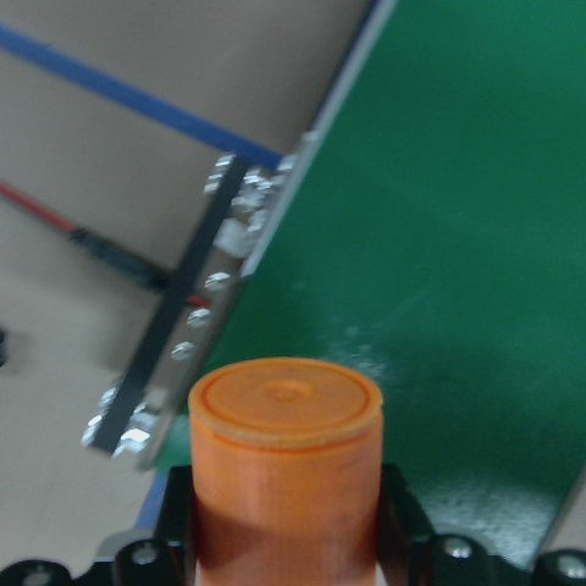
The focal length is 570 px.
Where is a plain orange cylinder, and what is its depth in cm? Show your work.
Pixel: (287, 430)
Opposite edges: (193, 471), (379, 471)
Size in pixels = 379 - 193 = 186 px
Real size ~ 4.2 cm
Depth = focal length * real size / size in pixels = 570 * 4.2 / 186 = 12.9 cm
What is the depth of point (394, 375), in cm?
21.6
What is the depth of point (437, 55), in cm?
20.8
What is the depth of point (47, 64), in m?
0.263
